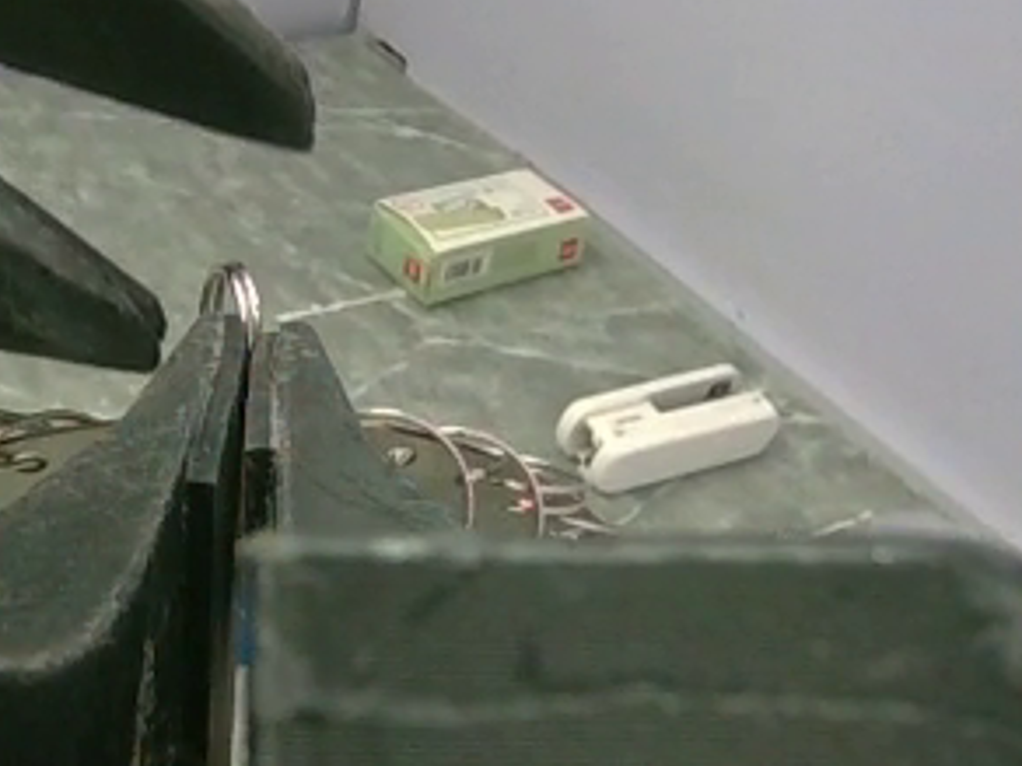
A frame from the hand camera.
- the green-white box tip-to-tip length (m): 0.118
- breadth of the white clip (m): 0.044
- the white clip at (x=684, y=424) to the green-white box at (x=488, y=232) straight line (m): 0.153
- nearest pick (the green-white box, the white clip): white clip
